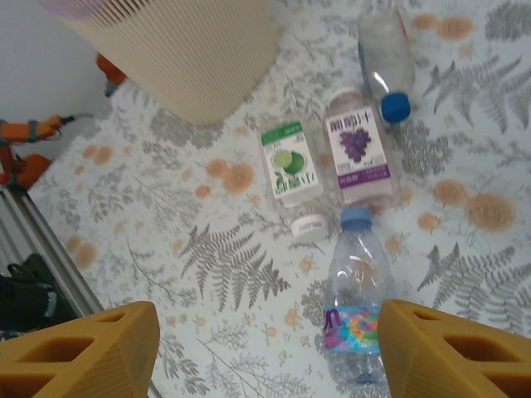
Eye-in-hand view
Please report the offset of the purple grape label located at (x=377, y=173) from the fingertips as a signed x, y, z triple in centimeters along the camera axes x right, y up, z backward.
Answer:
(11.3, 5.9, -24.0)
